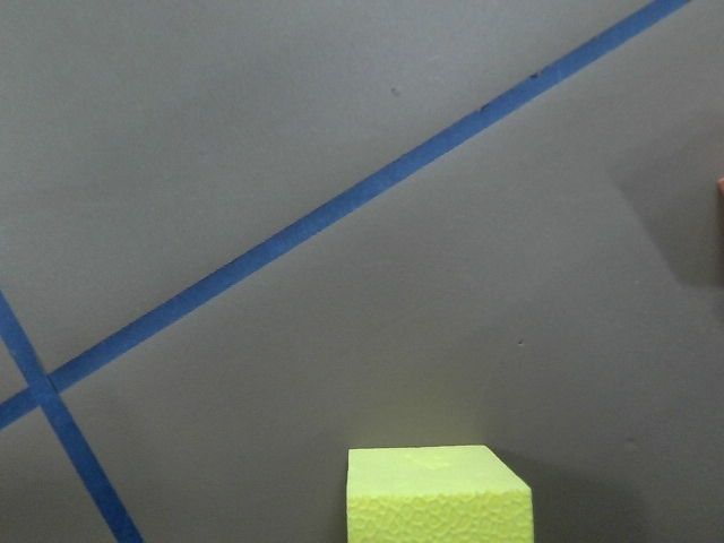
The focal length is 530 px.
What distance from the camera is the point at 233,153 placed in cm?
20.5

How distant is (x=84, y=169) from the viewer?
0.671ft

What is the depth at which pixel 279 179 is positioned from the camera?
205mm

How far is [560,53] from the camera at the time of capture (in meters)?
0.21

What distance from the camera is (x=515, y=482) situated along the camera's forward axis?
0.16 m

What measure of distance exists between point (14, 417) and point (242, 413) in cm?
8.9

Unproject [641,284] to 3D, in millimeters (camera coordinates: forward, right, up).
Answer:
(203, 108, -4)

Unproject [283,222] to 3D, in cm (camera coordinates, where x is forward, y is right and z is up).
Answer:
(20.5, -3.1, 2.0)

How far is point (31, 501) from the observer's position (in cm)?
19.7

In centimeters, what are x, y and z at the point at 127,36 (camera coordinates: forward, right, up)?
(20.6, -9.2, 9.4)

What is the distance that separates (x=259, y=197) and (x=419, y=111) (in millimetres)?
72

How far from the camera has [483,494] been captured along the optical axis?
15.0 cm

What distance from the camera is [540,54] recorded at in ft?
0.69

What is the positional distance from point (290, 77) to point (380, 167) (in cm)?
5.1

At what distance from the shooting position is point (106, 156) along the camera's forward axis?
205 millimetres

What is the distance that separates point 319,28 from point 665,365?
18.9cm

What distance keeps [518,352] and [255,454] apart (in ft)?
0.35

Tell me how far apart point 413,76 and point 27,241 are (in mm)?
163
